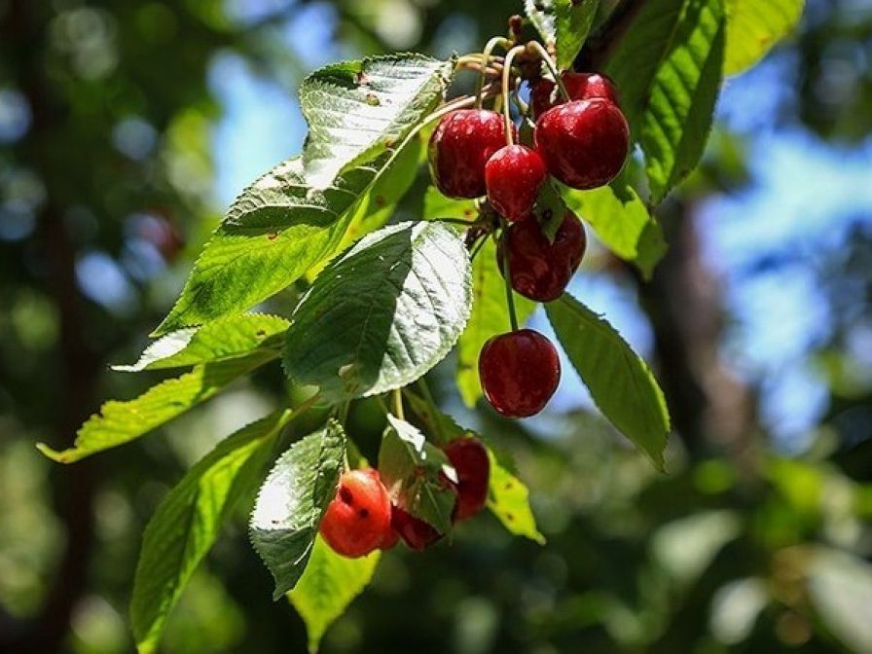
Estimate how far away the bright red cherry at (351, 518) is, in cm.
70.1
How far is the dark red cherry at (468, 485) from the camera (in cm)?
73.6
